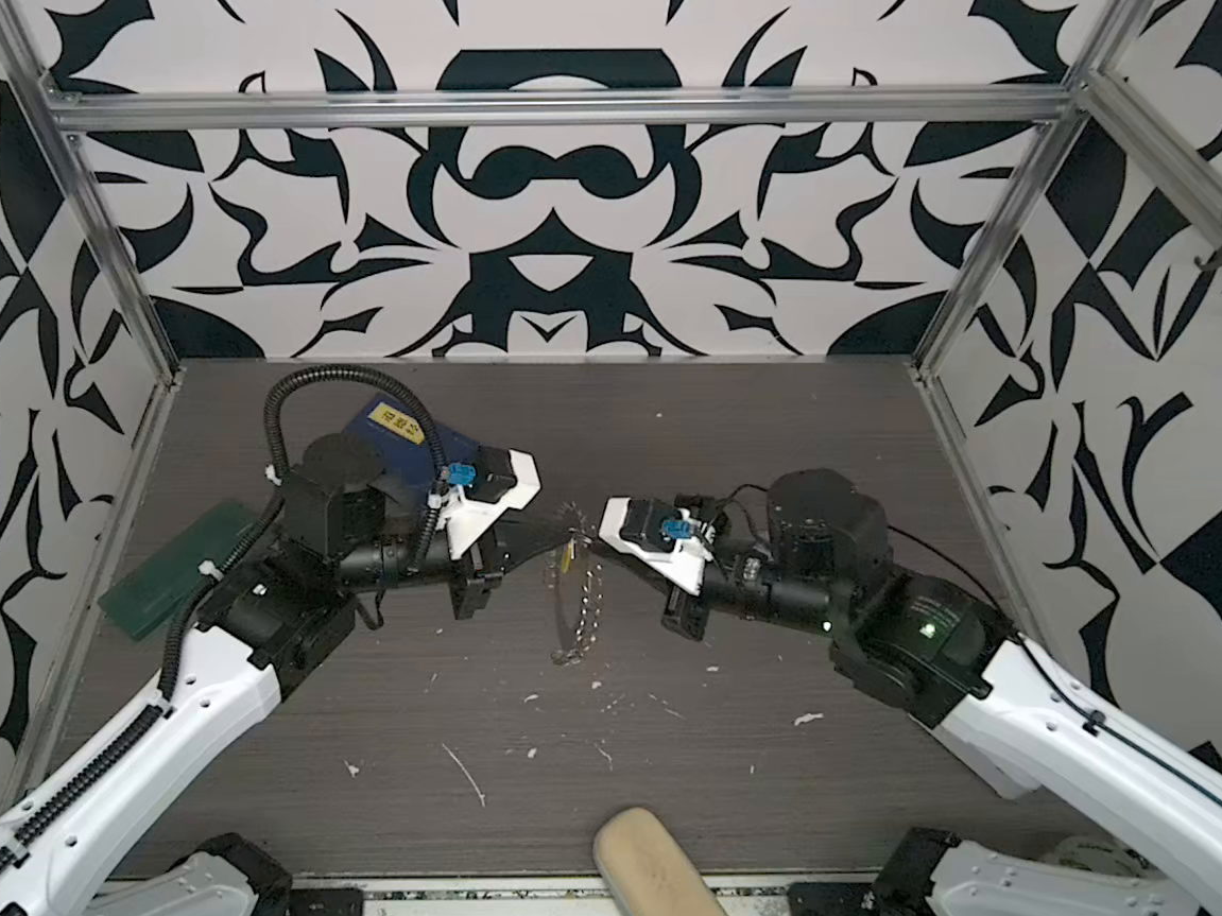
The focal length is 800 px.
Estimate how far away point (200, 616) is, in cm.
52.5
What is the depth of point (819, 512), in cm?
50.1
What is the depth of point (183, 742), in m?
0.465
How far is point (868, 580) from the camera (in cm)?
51.6
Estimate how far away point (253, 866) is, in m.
0.662
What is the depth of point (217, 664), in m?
0.492
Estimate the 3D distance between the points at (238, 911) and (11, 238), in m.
0.747
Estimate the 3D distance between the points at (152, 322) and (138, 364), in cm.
9.9
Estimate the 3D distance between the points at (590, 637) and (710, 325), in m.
0.691
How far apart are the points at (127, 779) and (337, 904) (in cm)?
40.8
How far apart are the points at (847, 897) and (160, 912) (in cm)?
61.0
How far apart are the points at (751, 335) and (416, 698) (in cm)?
73.7
